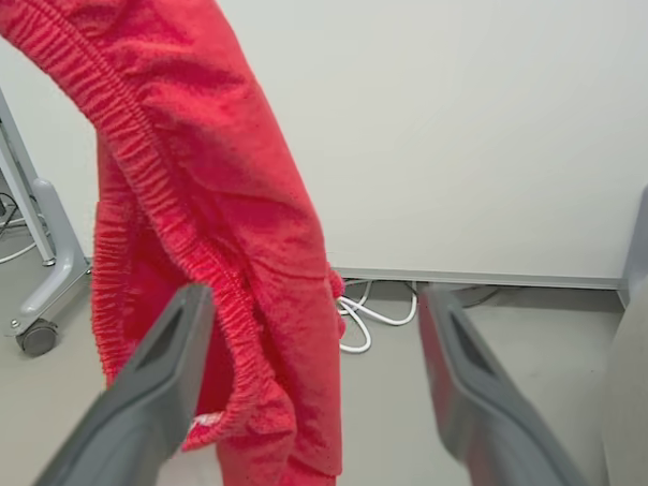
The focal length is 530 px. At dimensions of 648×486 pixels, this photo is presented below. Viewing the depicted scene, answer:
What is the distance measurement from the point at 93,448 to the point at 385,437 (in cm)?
64.9

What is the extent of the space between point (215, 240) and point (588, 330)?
30.71 inches

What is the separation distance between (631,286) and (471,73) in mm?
383

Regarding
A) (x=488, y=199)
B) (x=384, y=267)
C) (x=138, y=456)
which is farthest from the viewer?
(x=384, y=267)

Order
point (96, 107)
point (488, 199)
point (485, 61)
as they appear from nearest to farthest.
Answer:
point (96, 107)
point (485, 61)
point (488, 199)

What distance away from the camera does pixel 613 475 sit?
43.7 centimetres

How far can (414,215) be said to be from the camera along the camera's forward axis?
0.780m

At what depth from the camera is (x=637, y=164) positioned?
2.197ft

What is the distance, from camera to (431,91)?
677mm

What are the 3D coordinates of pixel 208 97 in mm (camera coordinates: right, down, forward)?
(-32, -40, 145)

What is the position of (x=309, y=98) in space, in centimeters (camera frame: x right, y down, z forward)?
(-2.1, -19.4, 71.7)

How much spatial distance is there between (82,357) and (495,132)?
72.3cm

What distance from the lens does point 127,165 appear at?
14.4 centimetres

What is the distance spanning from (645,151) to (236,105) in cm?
67.3

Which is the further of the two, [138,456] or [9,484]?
[9,484]

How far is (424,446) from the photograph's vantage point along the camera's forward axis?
2.125 ft

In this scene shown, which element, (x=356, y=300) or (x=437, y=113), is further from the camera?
(x=356, y=300)

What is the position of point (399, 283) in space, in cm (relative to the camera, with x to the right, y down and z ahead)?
(13.3, 7.3, 93.4)

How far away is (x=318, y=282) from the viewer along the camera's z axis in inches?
6.44

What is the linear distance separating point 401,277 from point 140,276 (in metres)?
0.698

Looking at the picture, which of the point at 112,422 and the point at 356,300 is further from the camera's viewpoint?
the point at 356,300

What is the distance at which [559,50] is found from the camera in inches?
24.42

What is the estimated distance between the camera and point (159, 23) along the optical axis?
0.473 ft
